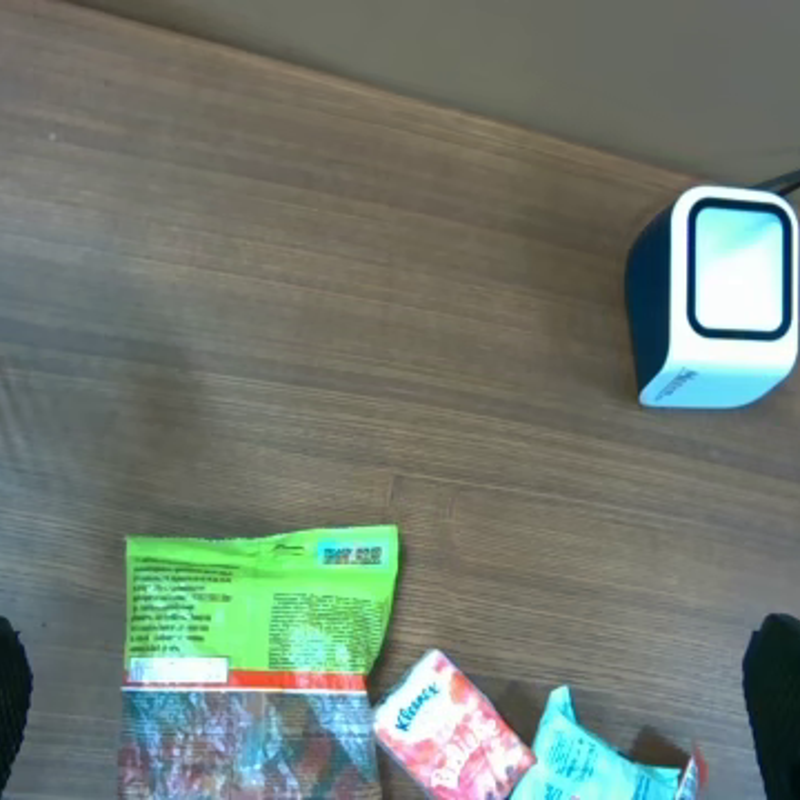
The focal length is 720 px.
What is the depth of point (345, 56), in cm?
51.1
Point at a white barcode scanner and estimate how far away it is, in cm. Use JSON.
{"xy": [712, 263], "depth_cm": 42.9}
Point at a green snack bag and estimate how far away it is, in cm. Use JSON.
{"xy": [258, 612], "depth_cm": 36.3}
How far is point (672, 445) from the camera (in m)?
0.472
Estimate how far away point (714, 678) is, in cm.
42.4
